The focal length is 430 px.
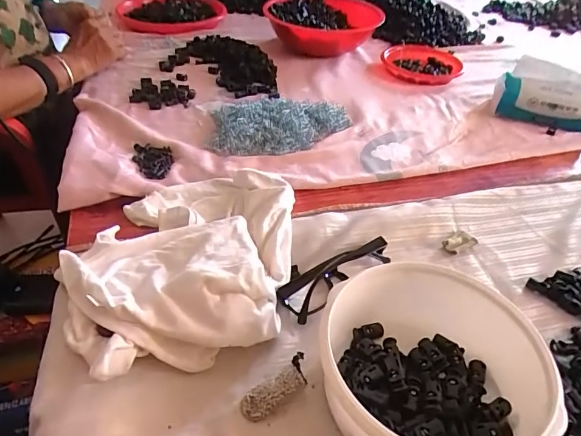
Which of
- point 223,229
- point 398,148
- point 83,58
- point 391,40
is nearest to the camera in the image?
point 223,229

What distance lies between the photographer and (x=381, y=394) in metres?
0.326

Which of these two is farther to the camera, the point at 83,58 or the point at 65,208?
the point at 83,58

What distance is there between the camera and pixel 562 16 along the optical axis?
3.848 feet

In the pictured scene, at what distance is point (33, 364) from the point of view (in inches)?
29.08

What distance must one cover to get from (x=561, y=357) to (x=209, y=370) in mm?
312

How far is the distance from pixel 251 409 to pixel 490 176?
46.6 centimetres

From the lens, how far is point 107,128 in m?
0.663

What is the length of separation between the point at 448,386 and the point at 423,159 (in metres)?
0.361

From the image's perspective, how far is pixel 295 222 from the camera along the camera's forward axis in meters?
0.511

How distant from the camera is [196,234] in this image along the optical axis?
1.488ft

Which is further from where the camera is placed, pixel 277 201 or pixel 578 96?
pixel 578 96

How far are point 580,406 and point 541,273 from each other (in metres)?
0.147

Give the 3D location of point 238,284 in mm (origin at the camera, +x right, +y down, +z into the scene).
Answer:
(-45, 56, 362)

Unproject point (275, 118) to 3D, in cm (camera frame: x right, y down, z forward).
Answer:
(-2.5, -16.6, 70.8)

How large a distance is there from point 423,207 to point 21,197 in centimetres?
83.7

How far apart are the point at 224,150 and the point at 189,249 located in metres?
0.247

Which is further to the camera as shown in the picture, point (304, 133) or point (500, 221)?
point (304, 133)

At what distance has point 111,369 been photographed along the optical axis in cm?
34.0

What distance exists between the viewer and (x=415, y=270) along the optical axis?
36.9 cm

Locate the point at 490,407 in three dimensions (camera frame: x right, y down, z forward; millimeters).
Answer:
(151, 144, 331)

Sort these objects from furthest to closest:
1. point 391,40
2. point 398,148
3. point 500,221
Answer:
point 391,40, point 398,148, point 500,221

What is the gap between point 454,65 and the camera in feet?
2.969
